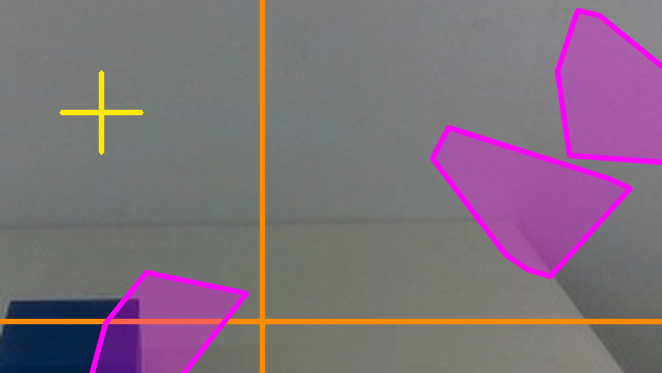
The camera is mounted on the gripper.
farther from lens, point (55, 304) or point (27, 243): point (27, 243)
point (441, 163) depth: 666 millimeters
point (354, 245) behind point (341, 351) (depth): 120 millimeters
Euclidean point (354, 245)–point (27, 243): 179 millimeters
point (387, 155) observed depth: 660 millimeters
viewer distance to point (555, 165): 677 millimeters
